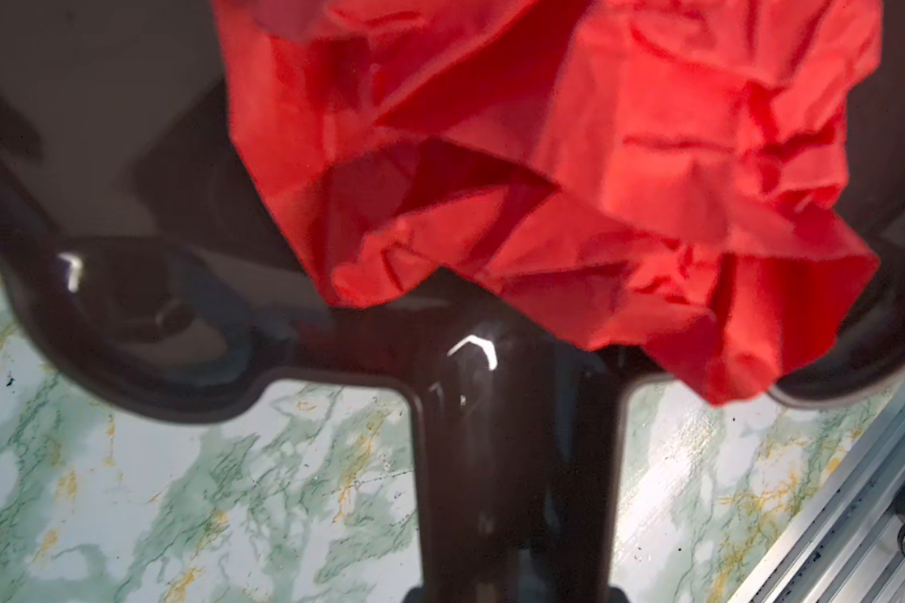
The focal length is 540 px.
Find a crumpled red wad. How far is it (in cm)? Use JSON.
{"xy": [542, 105], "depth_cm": 5.4}
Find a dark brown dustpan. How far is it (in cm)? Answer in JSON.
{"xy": [36, 22], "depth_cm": 6.7}
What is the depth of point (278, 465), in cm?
36.7
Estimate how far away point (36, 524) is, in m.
0.336
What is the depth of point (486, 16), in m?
0.053
